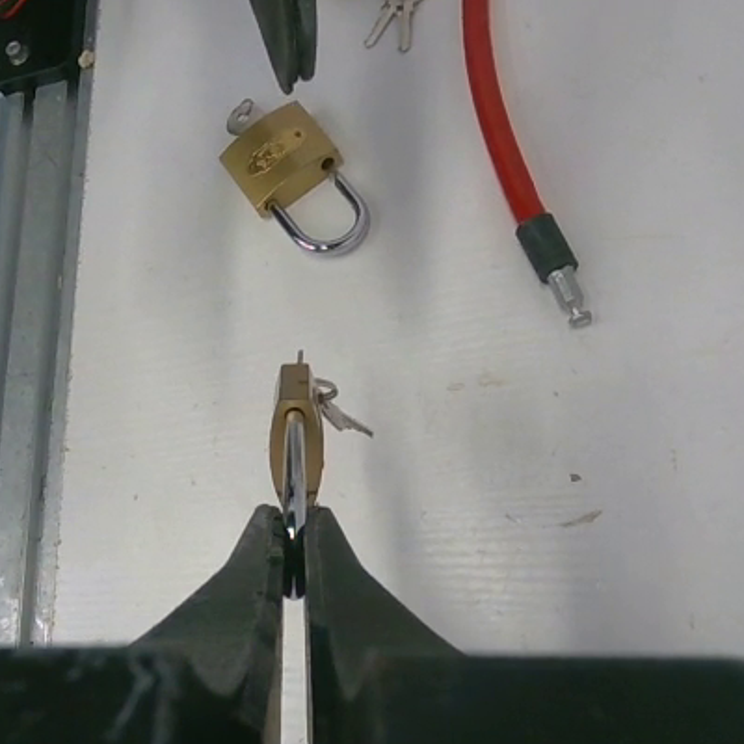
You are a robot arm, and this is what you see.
To pick up the brass padlock located at (278,159), how wide is it across (meters)? Answer in a sentence. Answer: I'd estimate 0.047 metres.
